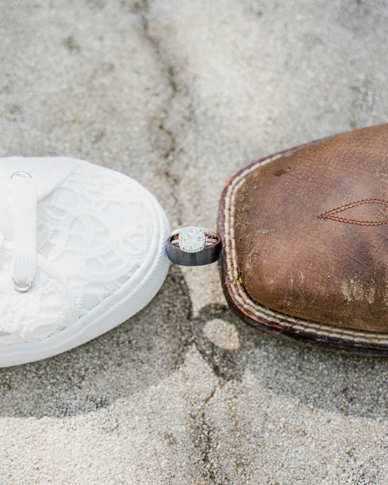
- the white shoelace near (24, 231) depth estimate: 22.1 cm
